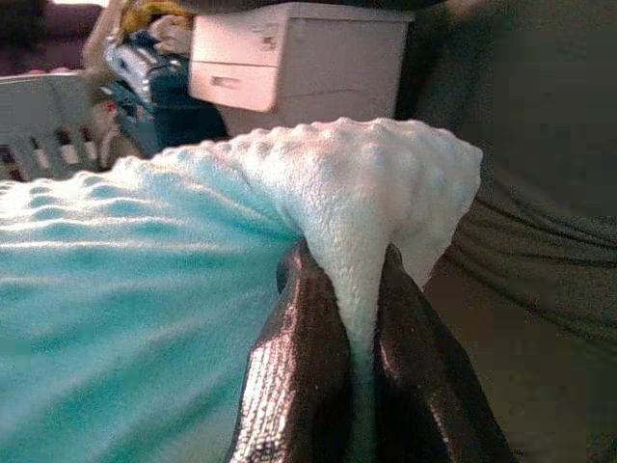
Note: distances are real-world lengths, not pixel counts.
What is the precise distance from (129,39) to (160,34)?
240 millimetres

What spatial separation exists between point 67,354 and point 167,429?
3.0cm

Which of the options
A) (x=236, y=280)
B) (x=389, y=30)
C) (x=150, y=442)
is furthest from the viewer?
(x=389, y=30)

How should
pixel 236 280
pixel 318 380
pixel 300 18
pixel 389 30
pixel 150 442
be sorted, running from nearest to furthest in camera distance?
pixel 318 380, pixel 150 442, pixel 236 280, pixel 300 18, pixel 389 30

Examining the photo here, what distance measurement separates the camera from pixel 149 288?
104mm

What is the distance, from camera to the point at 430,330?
0.06m

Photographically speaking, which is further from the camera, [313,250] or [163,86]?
[163,86]

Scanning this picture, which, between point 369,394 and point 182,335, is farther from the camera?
point 182,335

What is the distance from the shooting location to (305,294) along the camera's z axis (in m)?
0.07

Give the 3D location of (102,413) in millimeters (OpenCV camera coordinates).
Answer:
(-43, 38, 81)

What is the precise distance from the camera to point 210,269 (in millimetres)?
111

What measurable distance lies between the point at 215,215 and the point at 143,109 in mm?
1085

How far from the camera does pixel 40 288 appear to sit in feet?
0.33

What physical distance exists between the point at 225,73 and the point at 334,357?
0.91 m

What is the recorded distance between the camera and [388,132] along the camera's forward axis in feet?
0.46

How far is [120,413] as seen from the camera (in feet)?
0.27

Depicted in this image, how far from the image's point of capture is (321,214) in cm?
8.0

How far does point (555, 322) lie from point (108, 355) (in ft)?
2.51

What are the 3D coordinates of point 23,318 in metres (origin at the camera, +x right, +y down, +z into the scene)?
(-0.069, 0.022, 0.094)

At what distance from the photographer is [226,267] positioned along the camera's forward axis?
112 millimetres

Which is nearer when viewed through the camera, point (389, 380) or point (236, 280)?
point (389, 380)

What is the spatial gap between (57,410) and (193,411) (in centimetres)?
2.7

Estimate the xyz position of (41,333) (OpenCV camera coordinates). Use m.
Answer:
(-0.063, 0.025, 0.093)
